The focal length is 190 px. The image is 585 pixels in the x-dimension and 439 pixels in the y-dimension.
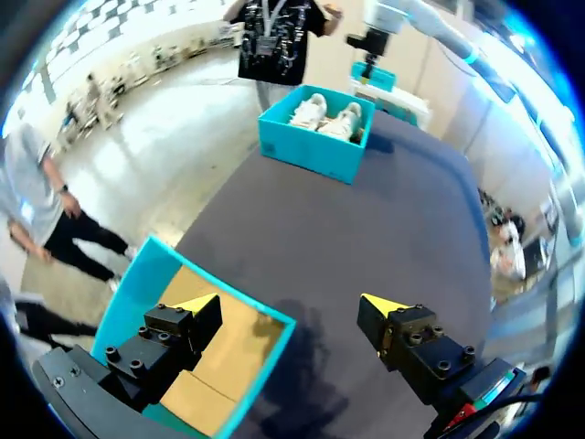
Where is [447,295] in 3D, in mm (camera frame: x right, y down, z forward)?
(430, 197, 373)

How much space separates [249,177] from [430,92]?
2.170m

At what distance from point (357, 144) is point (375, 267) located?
17.64 inches

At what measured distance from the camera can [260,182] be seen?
0.540m

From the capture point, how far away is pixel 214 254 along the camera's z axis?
0.426m

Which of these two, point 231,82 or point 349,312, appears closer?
point 349,312

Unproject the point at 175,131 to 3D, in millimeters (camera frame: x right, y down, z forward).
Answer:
(-1580, -1280, 2097)

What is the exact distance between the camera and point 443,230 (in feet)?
1.570

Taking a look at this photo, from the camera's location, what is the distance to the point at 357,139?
62.5 cm

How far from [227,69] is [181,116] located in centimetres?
287.2

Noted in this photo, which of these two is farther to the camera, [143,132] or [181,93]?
[181,93]

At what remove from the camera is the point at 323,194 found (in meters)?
0.524

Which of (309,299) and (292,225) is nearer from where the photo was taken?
(309,299)

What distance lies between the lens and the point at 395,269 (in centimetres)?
41.8

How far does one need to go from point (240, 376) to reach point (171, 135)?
2.749m

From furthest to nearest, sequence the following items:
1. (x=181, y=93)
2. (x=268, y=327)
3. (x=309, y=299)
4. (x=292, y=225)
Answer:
(x=181, y=93) → (x=292, y=225) → (x=309, y=299) → (x=268, y=327)

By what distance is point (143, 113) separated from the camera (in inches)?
101.94

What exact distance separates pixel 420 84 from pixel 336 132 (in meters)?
1.874

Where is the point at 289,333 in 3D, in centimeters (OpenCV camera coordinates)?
(-0.2, 14.5, 22.8)

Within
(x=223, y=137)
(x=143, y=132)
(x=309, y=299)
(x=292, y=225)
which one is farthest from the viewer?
(x=143, y=132)

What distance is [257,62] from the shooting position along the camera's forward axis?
0.870 m

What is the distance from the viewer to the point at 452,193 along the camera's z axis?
565 millimetres

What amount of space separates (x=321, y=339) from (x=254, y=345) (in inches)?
5.29
